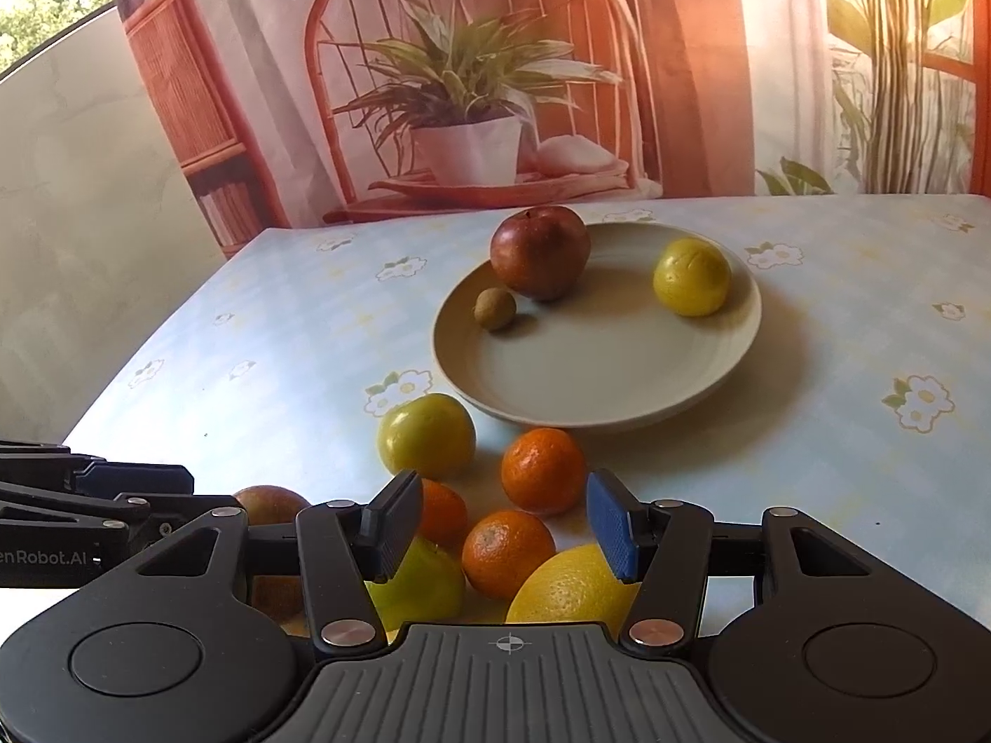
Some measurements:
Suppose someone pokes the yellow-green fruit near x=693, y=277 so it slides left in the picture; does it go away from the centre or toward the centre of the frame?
toward the centre
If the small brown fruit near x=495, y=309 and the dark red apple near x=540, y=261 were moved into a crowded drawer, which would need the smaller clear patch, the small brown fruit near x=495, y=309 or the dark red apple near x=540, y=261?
the small brown fruit
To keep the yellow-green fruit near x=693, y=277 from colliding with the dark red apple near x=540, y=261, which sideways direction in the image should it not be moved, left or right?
left
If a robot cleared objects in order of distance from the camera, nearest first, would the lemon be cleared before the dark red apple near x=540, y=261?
yes
